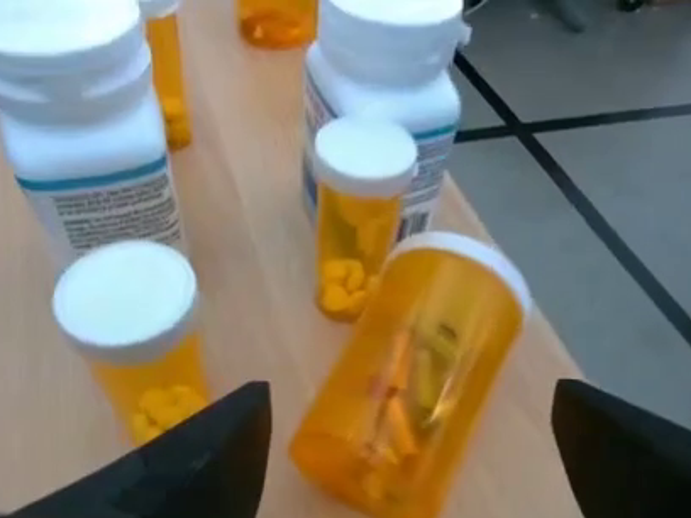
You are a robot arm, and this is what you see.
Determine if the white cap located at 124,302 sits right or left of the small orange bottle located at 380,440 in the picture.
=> left
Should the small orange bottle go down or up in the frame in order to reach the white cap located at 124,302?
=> up
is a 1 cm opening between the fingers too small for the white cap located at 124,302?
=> yes
